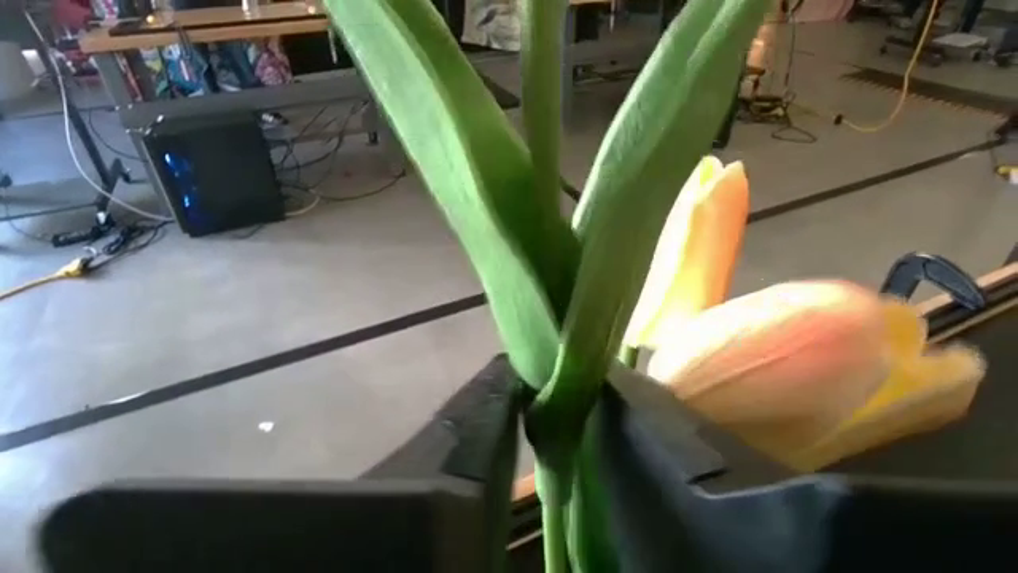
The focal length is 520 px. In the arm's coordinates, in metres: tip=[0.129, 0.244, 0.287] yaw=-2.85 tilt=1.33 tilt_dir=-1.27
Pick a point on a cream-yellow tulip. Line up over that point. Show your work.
Cream-yellow tulip: at (796, 370)
Where the gripper would land: (559, 380)
Offset right in the picture ≈ 0.047 m
Offset up in the picture ≈ -0.005 m
Picture right, in the arm's axes = (cos(yaw), sin(yaw)) = (cos(-2.85), sin(-2.85)) = (-0.958, -0.287)
Picture up, in the arm's axes = (-sin(yaw), cos(yaw)) = (0.287, -0.958)
Move = offset right × picture right + offset up × picture up = 0.047 × (-0.958, -0.287) + (-0.005) × (0.287, -0.958) = (-0.046, -0.009) m
New position = tip + move = (0.129, 0.244) + (-0.046, -0.009) = (0.083, 0.235) m
Length of the move = √((-0.046)² + (-0.009)²) = 0.047 m
Lined up before moving (within 0.02 m)? 0.047 ≥ 0.02, so no
